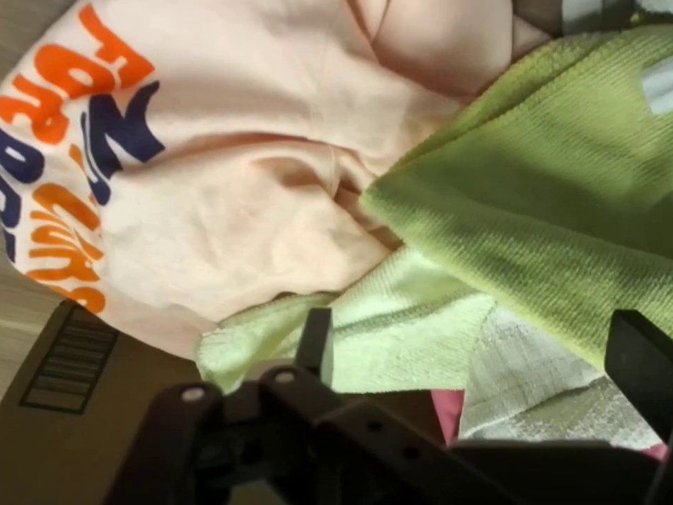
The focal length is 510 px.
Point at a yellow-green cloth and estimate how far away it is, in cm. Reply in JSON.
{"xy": [592, 205], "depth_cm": 20.6}
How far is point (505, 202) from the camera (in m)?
0.204
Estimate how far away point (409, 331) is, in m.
0.246
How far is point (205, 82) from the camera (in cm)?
20.0
